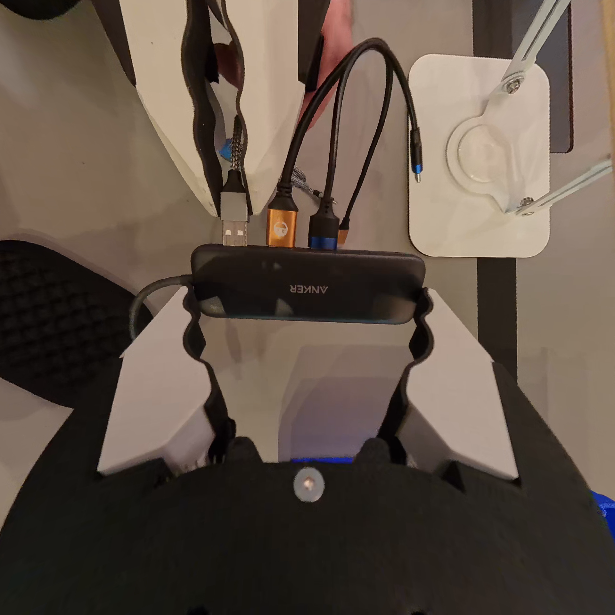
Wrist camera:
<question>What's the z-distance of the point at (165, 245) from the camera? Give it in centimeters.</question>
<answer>Roughly 27.5 cm.</answer>
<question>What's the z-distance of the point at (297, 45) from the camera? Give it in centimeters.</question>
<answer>Roughly 9.7 cm.</answer>
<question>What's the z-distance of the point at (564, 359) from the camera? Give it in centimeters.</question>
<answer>Roughly 30.5 cm.</answer>
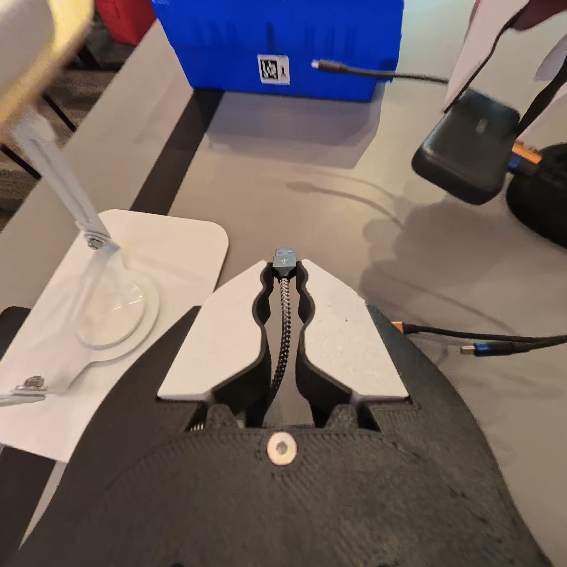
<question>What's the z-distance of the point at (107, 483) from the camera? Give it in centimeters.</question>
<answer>Roughly 4.7 cm.</answer>
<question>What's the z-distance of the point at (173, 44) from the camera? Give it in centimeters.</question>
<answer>Roughly 30.1 cm.</answer>
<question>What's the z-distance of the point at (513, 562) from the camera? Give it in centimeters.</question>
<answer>Roughly 3.6 cm.</answer>
